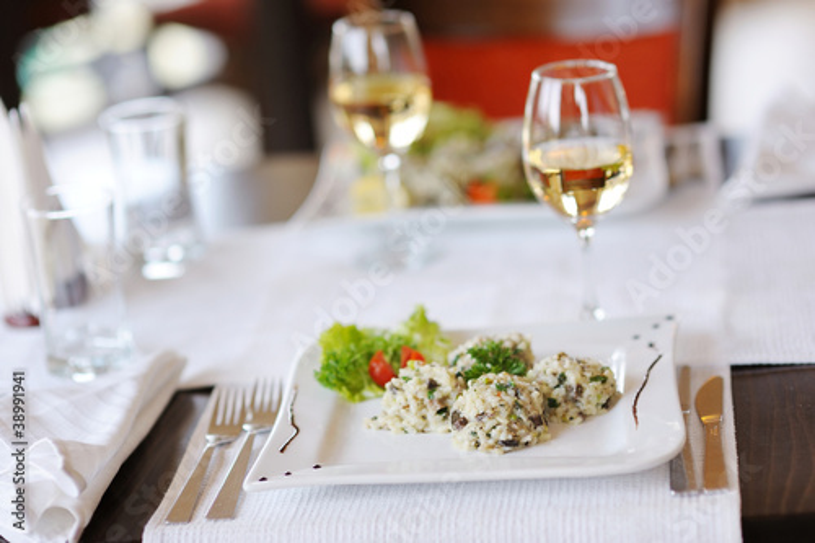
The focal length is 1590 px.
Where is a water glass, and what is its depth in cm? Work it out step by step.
Position in the image: (79, 279)
Edges: (66, 185), (92, 379)
Span in the image = √((92 − 66)² + (379 − 185)²) = 196 px
Actual span ≈ 14.6 cm
Depth = focal length × actual span / span in the image = 1590 × 14.6 / 196 = 118.4 cm
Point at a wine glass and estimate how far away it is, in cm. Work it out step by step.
Position in the image: (579, 149)
Edges: (572, 61), (589, 318)
Span in the image = √((589 − 572)² + (318 − 61)²) = 258 px
Actual span ≈ 17.9 cm
Depth = focal length × actual span / span in the image = 1590 × 17.9 / 258 = 110.3 cm
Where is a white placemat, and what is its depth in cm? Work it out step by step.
Position in the image: (471, 504)
Edges: (149, 524), (735, 494)
Span in the image = √((735 − 149)² + (524 − 494)²) = 587 px
Actual span ≈ 34.1 cm
Depth = focal length × actual span / span in the image = 1590 × 34.1 / 587 = 92.4 cm
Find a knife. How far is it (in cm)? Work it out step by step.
Position in the image: (687, 454)
Edges: (683, 491), (685, 366)
Span in the image = √((685 − 683)² + (491 − 366)²) = 125 px
Actual span ≈ 7.3 cm
Depth = focal length × actual span / span in the image = 1590 × 7.3 / 125 = 92.9 cm
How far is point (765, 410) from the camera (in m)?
1.010
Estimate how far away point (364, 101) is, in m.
1.414
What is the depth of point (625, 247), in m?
1.351
